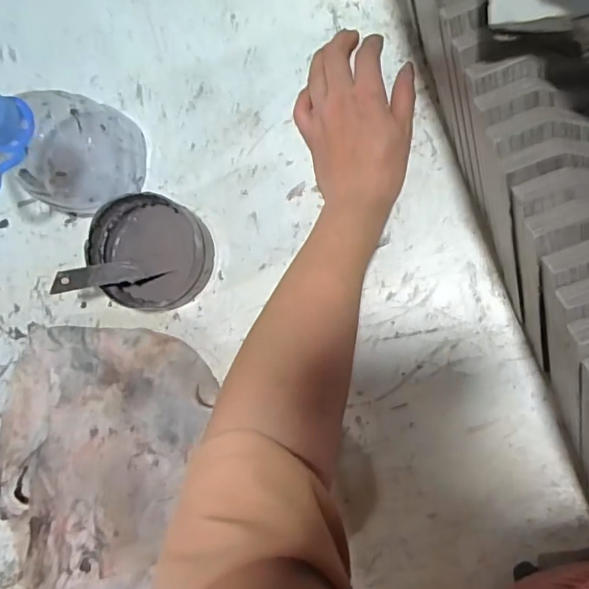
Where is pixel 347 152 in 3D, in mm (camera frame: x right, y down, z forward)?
(41, -107, 374)

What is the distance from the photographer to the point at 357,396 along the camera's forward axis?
0.40 m

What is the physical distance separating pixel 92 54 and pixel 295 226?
0.843ft

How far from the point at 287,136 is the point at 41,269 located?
0.26m

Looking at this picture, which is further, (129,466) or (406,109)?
(129,466)

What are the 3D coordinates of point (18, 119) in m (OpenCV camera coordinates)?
(-0.185, -0.119, 0.360)

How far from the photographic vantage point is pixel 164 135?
0.46 meters

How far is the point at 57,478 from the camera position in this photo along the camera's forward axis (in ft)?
1.44

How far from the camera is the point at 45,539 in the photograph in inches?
16.62

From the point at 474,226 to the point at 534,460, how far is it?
0.604ft

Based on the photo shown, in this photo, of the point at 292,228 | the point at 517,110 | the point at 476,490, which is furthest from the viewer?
the point at 292,228

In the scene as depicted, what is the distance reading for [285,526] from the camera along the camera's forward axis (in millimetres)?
216

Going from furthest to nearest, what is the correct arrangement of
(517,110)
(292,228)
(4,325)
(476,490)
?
(4,325), (292,228), (476,490), (517,110)

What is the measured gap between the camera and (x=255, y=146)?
0.44 m

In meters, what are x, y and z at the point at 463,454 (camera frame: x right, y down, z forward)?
(0.131, 0.123, 0.376)

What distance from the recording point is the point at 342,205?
1.165 feet

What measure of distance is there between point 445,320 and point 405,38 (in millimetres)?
238

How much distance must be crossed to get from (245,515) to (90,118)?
13.29 inches

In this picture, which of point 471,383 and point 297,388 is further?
point 471,383

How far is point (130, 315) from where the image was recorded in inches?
18.06

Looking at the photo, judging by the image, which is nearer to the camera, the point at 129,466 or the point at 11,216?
the point at 129,466

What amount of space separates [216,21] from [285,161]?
149 millimetres

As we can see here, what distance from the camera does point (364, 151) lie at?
0.37 m
